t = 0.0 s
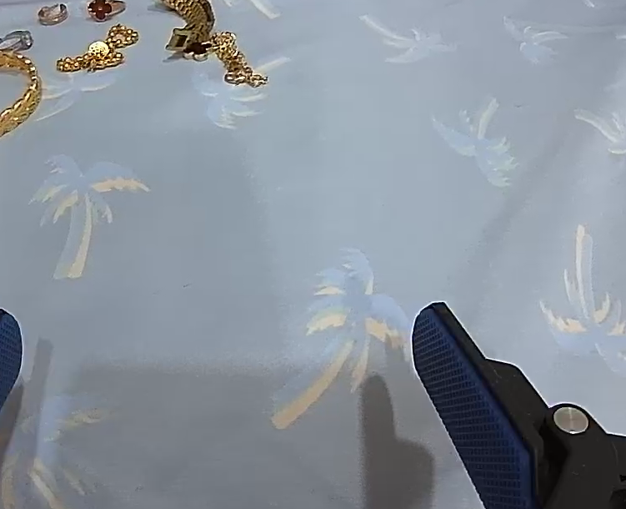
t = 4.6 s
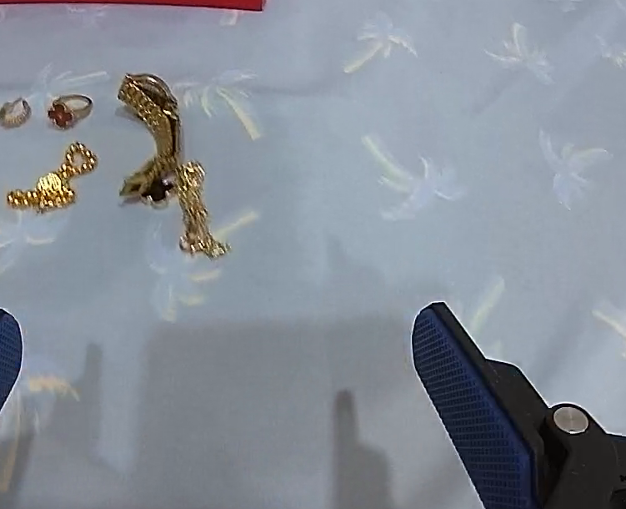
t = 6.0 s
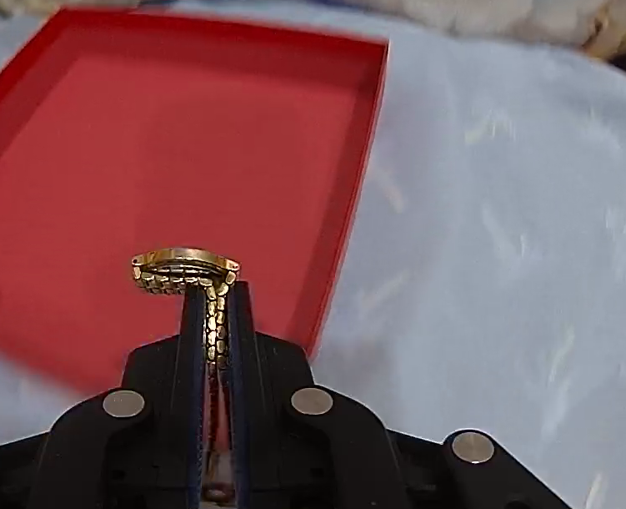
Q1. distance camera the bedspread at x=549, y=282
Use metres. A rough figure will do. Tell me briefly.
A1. 0.27 m or so.

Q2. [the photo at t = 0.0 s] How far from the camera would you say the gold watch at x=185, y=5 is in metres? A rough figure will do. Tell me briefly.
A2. Around 0.24 m.

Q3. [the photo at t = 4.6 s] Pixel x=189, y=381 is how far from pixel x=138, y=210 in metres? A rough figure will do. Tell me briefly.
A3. Roughly 0.08 m in a straight line.

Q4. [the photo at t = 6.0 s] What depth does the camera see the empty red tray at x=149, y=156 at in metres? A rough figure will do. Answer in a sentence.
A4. It's roughly 0.30 m from the lens.

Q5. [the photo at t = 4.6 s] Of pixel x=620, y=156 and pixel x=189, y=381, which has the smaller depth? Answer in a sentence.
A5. Pixel x=189, y=381 is closer.

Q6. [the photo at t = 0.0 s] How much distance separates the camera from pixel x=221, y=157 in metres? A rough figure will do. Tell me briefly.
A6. 0.19 m, roughly.

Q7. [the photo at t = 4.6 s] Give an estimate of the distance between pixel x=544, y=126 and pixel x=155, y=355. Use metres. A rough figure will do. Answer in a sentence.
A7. The distance is about 0.21 m.

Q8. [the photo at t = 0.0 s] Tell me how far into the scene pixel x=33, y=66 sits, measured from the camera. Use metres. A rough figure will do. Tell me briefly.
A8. Around 0.20 m.

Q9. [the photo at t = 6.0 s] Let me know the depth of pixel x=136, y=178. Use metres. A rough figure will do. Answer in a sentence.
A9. It's 0.29 m away.

